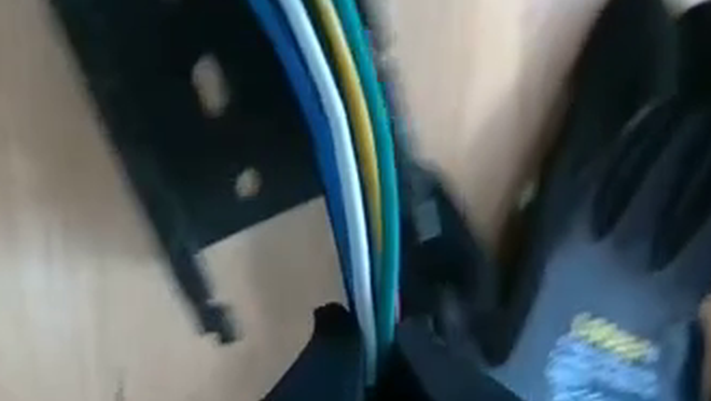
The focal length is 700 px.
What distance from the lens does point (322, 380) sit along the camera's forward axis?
0.080m

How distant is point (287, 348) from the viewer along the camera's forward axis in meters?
0.190

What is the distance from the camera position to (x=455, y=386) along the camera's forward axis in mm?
79

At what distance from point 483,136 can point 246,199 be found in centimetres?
7.1

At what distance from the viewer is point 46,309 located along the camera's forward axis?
0.523ft

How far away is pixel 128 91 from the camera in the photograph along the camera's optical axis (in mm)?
155

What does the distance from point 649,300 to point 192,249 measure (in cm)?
14.0

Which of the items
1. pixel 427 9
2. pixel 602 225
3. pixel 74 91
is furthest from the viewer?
pixel 602 225

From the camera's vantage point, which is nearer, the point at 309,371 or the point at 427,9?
the point at 309,371

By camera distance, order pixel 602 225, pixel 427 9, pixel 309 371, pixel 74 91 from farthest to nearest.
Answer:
pixel 602 225
pixel 427 9
pixel 74 91
pixel 309 371

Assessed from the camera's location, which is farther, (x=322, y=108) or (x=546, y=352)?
(x=546, y=352)

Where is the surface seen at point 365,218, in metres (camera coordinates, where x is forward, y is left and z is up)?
(0.099, -0.001, -0.003)

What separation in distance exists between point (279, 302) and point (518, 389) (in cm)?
7.1

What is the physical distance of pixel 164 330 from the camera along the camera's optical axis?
173 millimetres

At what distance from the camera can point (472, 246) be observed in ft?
0.621

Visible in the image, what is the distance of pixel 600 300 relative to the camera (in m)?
0.212

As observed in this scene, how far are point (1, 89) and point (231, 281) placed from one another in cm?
7.1

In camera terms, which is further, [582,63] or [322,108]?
[582,63]

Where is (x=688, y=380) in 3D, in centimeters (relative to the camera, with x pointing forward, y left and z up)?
(23.2, -10.8, -5.9)

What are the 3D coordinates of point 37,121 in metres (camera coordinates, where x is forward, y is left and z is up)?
(0.149, 0.069, 0.017)

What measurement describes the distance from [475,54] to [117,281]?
0.110 metres

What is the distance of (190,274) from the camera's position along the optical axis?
0.567 feet

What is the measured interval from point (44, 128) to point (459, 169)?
0.360 feet
